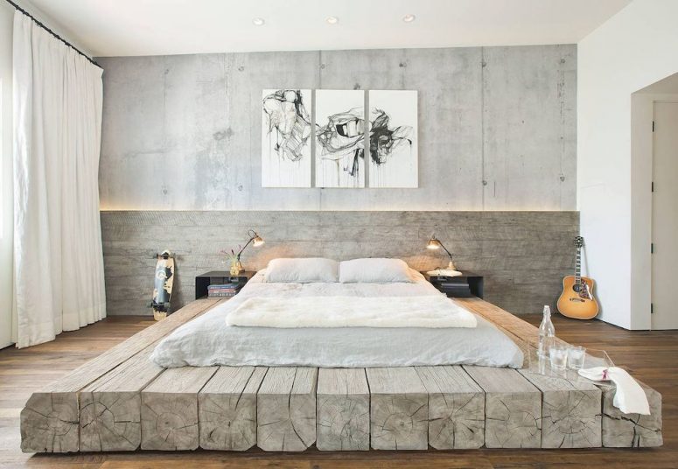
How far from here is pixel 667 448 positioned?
66.1 inches

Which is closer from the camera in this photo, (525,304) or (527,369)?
(527,369)

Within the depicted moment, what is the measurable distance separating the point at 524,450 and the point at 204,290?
325cm

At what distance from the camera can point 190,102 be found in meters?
4.24

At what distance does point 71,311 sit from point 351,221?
9.58 ft

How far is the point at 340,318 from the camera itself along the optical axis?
2.03 meters

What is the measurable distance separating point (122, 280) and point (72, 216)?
2.91 ft

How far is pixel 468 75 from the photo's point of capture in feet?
13.8

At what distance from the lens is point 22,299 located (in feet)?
10.1

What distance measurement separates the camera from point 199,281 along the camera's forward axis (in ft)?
12.7

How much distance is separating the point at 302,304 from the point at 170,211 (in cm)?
253

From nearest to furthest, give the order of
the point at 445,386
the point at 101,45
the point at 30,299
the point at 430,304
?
1. the point at 445,386
2. the point at 430,304
3. the point at 30,299
4. the point at 101,45

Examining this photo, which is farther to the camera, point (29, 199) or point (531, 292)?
point (531, 292)

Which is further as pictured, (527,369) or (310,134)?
(310,134)

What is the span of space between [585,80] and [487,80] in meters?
1.03

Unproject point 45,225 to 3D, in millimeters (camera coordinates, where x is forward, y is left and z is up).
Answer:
(3254, 2568, 80)

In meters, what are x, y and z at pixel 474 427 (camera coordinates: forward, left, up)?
(1.64, -0.60, -0.85)

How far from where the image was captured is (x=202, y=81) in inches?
167

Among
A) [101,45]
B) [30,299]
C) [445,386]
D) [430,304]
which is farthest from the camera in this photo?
[101,45]

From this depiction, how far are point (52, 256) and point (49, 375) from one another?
133 centimetres

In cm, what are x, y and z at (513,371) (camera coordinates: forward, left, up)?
(188, -88, -69)

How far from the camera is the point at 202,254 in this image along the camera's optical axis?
13.7ft

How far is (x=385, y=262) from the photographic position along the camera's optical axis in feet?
12.0
